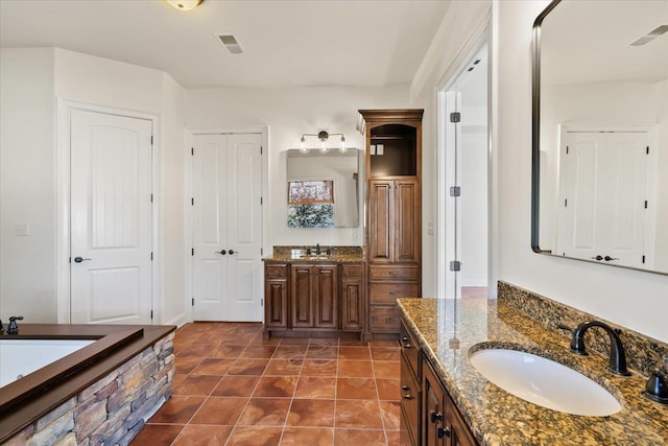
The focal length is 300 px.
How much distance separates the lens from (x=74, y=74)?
9.93 feet

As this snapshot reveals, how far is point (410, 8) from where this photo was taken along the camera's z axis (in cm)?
237

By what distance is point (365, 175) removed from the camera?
3270 millimetres

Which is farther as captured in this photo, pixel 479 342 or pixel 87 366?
pixel 87 366

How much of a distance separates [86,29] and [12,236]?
6.86ft

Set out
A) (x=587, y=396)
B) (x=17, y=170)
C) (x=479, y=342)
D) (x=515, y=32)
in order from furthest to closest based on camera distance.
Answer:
(x=17, y=170), (x=515, y=32), (x=479, y=342), (x=587, y=396)

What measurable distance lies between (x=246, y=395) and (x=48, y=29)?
3583 millimetres

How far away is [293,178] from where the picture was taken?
12.5 feet

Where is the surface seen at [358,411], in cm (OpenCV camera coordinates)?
(17, 131, 209)

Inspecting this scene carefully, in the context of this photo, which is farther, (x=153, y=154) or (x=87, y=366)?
(x=153, y=154)

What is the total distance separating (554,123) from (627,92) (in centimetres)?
29

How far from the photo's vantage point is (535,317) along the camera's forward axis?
1262mm

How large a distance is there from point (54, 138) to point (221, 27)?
1988mm

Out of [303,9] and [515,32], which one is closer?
[515,32]

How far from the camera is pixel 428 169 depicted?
9.82ft

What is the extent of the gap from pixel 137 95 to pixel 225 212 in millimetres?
1601

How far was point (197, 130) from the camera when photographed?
12.8 ft

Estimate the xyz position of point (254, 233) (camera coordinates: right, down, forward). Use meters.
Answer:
(-1.03, 0.13, 3.86)

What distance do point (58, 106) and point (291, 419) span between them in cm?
357

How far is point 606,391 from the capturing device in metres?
0.77

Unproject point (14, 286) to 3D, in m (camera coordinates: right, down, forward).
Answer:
(-3.12, 0.62, 2.93)

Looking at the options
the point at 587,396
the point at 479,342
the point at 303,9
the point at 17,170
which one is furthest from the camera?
the point at 17,170

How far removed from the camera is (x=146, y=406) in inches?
78.4
